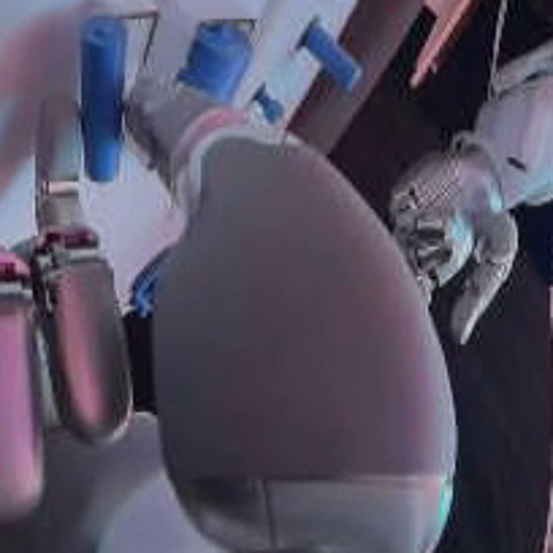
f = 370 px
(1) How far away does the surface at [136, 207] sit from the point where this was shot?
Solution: Somewhere near 22.5 centimetres.
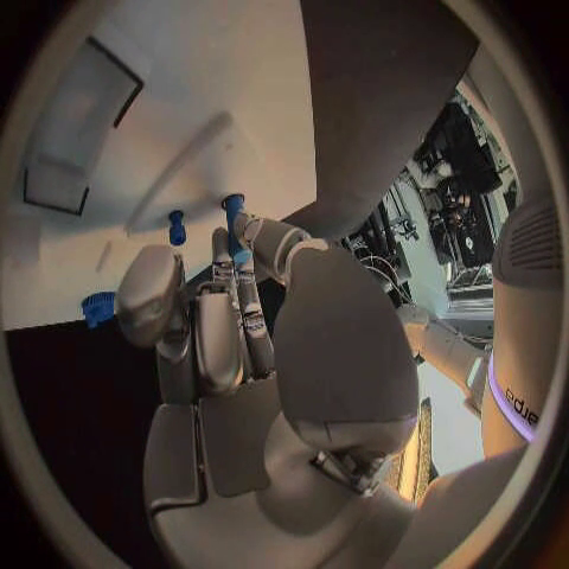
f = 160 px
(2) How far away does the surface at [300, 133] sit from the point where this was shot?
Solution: Somewhere near 10.0 centimetres.
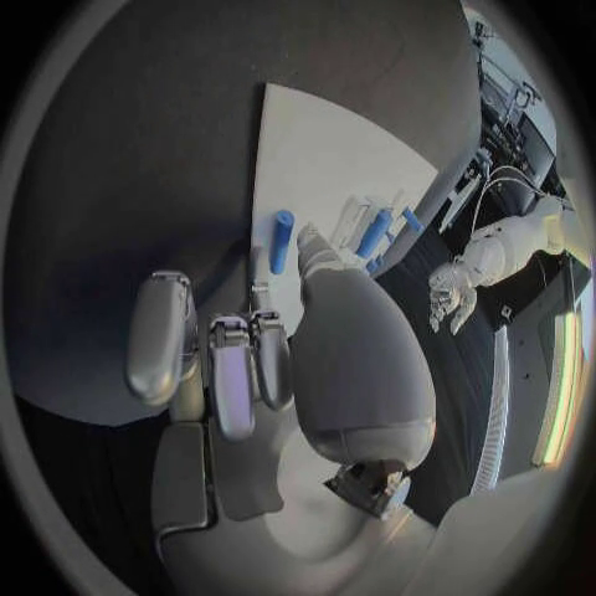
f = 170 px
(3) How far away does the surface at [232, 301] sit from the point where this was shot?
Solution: Somewhere near 17.2 centimetres.
